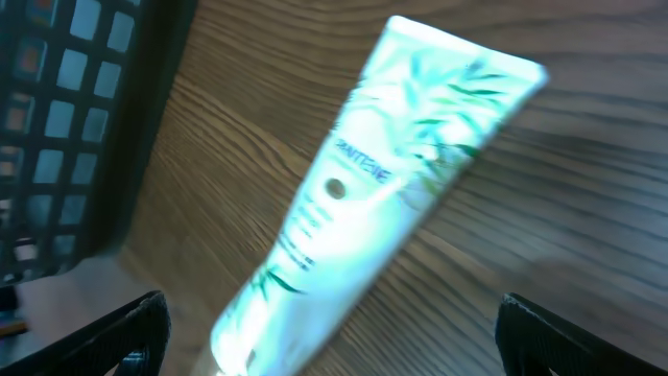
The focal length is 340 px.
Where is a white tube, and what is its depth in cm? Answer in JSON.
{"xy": [442, 89], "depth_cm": 14.4}
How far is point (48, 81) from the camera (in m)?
0.225
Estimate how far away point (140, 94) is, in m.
0.279
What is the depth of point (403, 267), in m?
0.163
